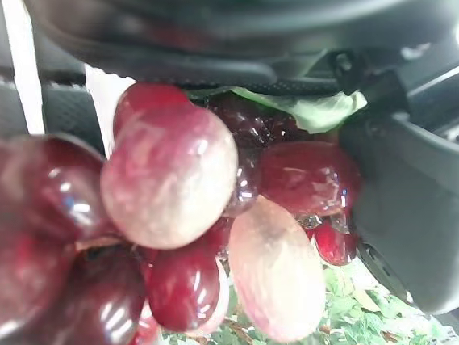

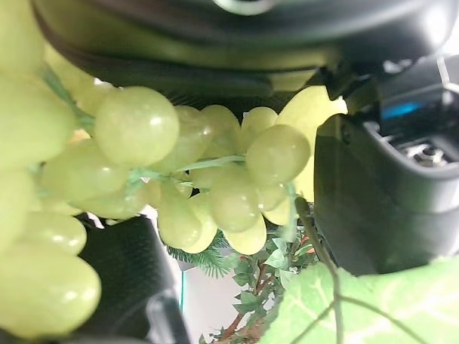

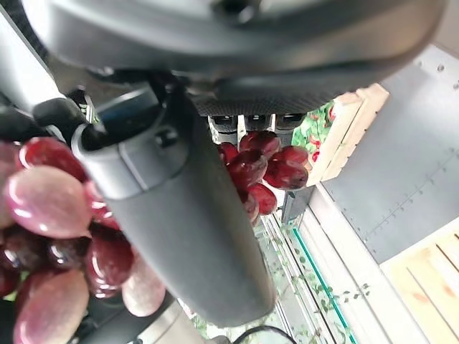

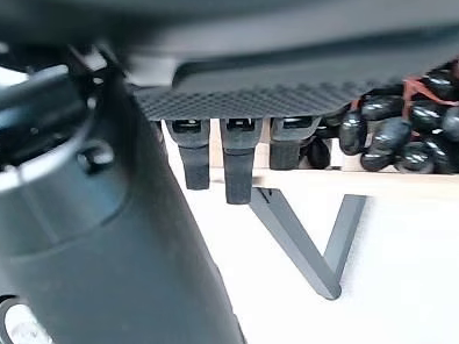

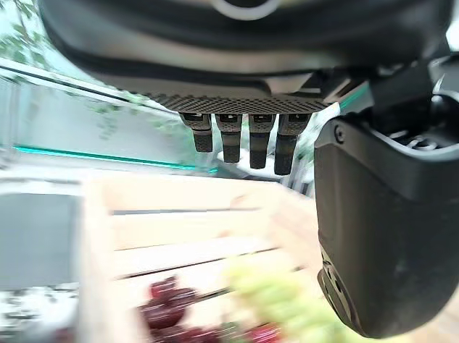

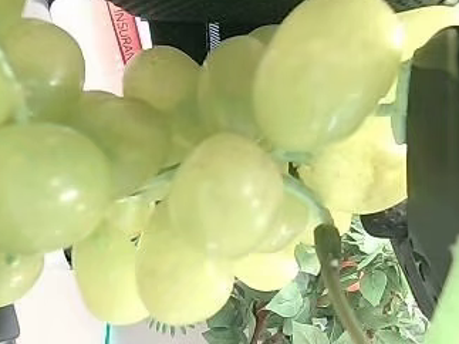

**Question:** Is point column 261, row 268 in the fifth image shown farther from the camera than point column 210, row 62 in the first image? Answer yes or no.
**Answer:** yes

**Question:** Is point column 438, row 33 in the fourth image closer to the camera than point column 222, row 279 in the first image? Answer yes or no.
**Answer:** yes

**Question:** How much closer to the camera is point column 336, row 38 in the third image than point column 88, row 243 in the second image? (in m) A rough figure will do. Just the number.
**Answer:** 0.07

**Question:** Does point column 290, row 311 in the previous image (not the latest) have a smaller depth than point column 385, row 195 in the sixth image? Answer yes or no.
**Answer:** no

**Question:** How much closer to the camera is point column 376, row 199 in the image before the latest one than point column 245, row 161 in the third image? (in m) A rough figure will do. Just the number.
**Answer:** 0.04

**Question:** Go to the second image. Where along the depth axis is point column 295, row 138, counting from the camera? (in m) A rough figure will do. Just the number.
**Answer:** 0.08

